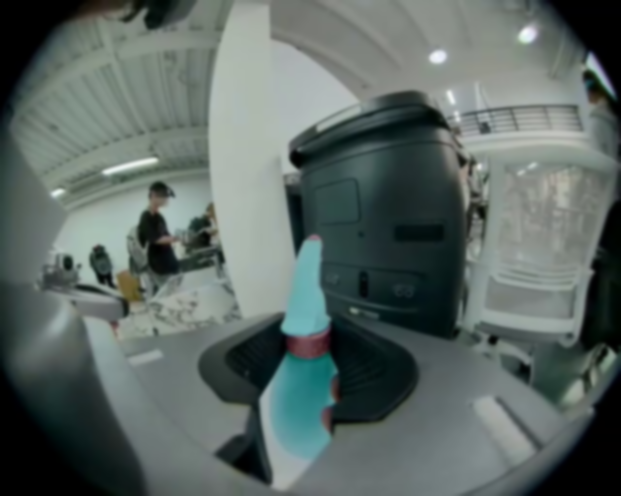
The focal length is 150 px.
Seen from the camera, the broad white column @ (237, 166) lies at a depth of 39.4cm.
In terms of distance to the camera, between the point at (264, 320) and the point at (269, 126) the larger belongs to the point at (269, 126).
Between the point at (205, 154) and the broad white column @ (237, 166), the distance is 357.8cm.
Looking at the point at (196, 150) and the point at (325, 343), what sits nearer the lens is the point at (325, 343).
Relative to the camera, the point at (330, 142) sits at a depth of 37.2cm.
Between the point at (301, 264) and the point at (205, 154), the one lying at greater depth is the point at (205, 154).
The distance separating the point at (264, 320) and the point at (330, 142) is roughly 45.3cm.
